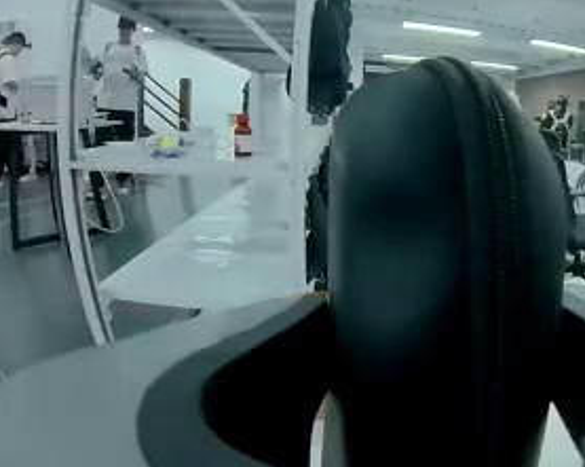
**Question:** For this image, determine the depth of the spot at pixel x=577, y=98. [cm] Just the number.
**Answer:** 338.7

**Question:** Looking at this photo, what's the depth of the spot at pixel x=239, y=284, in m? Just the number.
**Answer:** 1.003

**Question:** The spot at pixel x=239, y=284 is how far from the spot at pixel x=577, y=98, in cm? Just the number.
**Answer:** 564.1

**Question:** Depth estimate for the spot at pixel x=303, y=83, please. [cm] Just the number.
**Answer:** 63.2

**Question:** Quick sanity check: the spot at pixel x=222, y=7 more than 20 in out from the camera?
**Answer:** Yes.

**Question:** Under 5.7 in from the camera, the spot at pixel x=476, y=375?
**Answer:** Yes.

